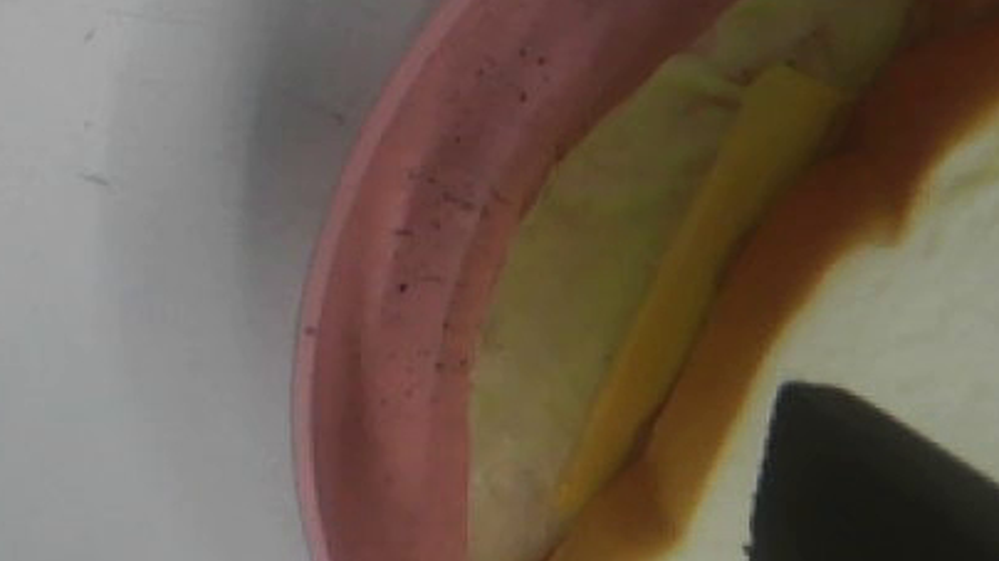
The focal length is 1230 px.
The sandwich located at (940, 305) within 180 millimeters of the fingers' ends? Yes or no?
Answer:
Yes.
